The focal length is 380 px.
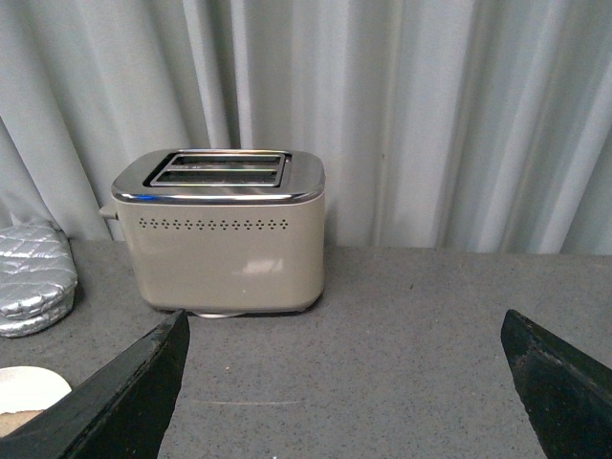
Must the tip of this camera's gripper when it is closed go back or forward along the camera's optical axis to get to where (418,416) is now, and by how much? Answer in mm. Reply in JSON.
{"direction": "forward", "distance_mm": 282}

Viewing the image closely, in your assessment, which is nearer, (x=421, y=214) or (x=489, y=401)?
(x=489, y=401)

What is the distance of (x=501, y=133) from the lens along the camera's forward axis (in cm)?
57.7

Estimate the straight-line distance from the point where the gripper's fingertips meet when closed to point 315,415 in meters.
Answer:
0.325

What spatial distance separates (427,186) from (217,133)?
0.341 metres

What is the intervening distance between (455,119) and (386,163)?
137mm

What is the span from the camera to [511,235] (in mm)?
675

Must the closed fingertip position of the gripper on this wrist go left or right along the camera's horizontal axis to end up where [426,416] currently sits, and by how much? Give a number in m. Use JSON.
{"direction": "right", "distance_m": 0.114}

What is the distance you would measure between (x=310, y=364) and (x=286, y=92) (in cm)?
40.6

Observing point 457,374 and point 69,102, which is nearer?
point 457,374

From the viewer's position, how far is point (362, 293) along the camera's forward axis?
55.2cm

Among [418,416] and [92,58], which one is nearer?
[418,416]

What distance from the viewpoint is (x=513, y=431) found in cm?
36.6

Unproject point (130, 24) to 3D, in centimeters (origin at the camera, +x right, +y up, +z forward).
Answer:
(-23.1, 27.6, 49.5)

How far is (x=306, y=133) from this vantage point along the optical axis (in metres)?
0.627

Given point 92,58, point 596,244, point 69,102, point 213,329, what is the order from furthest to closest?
point 596,244
point 69,102
point 92,58
point 213,329

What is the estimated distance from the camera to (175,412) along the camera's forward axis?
1.267ft

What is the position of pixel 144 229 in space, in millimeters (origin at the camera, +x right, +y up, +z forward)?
(-186, 5, 436)

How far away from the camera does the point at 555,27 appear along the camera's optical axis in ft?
1.576

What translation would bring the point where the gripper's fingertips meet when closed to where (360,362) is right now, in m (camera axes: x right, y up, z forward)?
(0.054, -0.127, 0.342)

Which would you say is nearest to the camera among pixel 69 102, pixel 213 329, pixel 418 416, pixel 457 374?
pixel 418 416

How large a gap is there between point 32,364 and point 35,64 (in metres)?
0.418

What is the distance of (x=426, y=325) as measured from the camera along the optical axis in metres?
0.493

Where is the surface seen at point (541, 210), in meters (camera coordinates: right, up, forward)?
(0.397, 0.039, 0.638)

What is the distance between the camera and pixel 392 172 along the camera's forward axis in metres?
0.646
